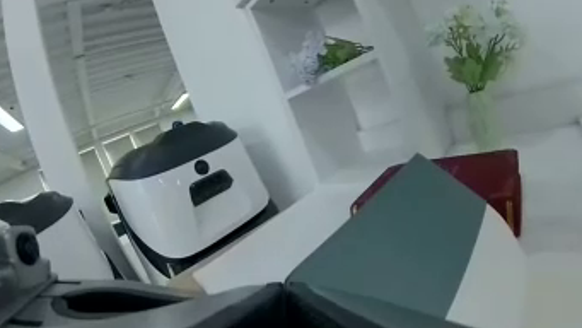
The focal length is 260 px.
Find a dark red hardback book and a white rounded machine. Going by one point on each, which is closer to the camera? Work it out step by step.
Dark red hardback book: at (492, 175), depth ≈ 27.9 cm
White rounded machine: at (188, 190), depth ≈ 82.3 cm
Compare the depths: 27.9 < 82.3
Closer: dark red hardback book
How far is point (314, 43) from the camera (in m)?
0.529
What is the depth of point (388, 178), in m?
0.421
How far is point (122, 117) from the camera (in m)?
4.349
